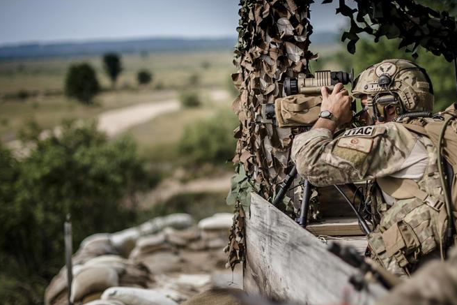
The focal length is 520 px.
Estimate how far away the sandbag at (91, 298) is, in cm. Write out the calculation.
Edges: (78, 300), (102, 293)
True size ≈ 33.3 cm
Size in the image = √((102 − 78)² + (300 − 293)²) = 25 px
Depth = focal length × true size ÷ size in the image = 520 × 33.3 ÷ 25 = 692.6 cm
